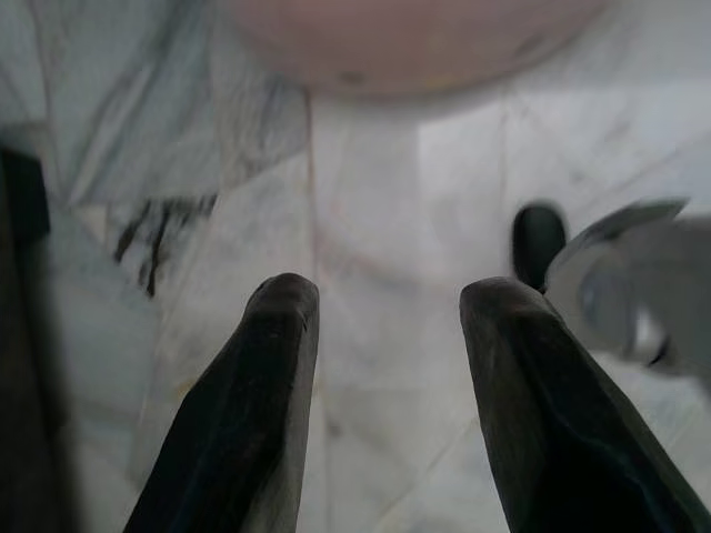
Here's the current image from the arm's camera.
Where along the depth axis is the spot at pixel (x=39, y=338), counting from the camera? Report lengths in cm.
81.8

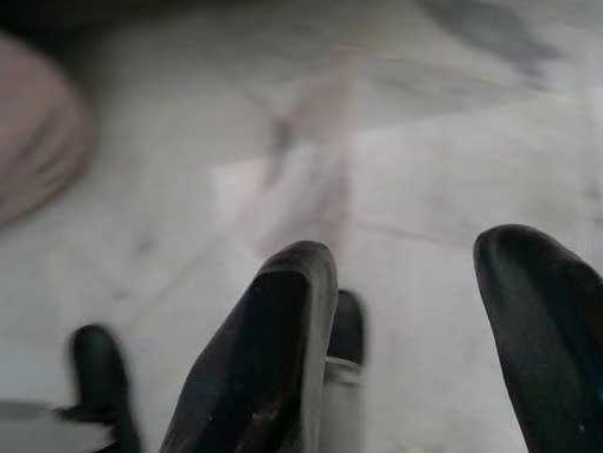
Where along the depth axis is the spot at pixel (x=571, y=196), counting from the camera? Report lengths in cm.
61.7

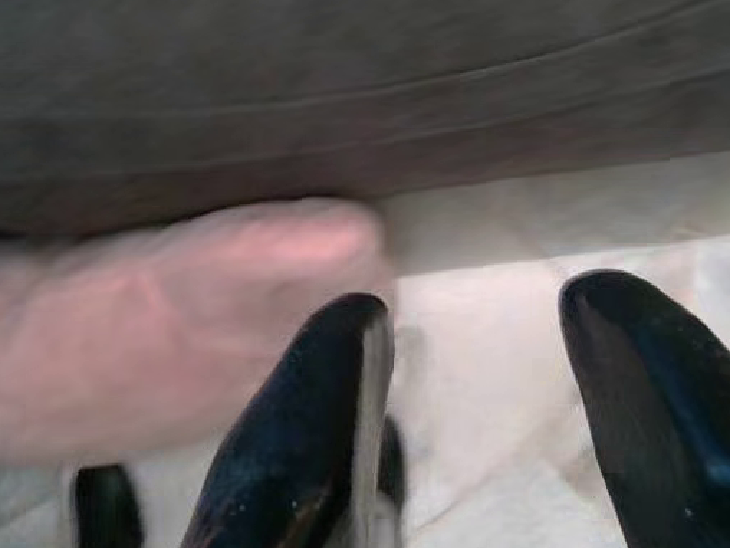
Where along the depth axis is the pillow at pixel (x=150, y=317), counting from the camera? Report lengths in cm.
35.6

